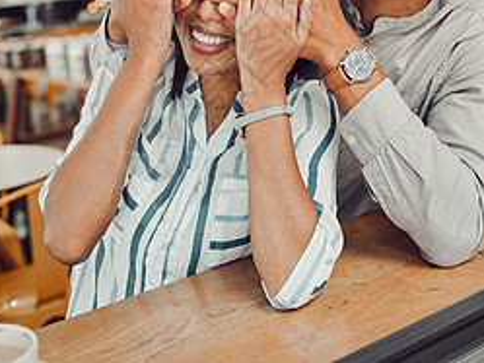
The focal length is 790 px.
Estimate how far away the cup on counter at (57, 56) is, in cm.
471.9
